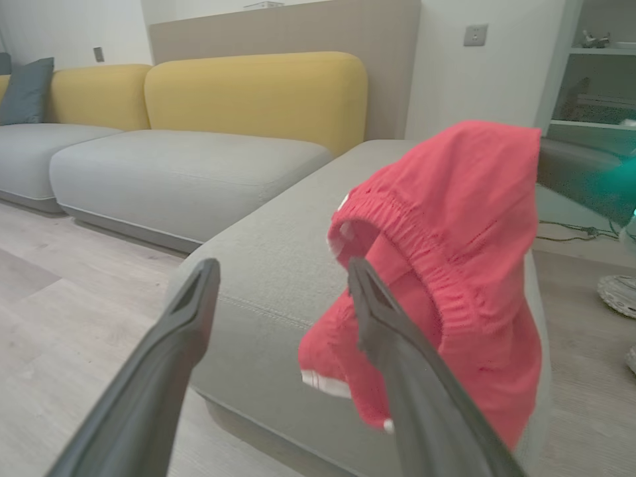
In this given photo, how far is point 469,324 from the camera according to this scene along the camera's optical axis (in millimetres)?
153

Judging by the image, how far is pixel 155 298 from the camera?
1003mm

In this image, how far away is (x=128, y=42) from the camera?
2087mm

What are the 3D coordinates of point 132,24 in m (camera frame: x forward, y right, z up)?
(2.015, -1.257, 1.451)

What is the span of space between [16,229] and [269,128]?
4.381ft

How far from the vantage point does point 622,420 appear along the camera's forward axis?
0.676m

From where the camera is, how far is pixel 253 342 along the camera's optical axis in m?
0.482

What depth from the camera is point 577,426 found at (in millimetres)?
669

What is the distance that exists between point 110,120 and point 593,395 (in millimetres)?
2484

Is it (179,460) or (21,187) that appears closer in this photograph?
(179,460)

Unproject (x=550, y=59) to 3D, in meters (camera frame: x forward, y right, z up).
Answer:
(1.272, 0.910, 0.699)

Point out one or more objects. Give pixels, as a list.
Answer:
- hanging garment (467,265)

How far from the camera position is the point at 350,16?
1.390 metres

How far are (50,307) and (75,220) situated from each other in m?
0.751

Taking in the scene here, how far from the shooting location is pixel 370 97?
147.8cm

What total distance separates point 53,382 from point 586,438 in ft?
3.817

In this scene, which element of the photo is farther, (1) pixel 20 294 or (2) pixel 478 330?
(1) pixel 20 294

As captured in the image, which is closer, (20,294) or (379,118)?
(20,294)
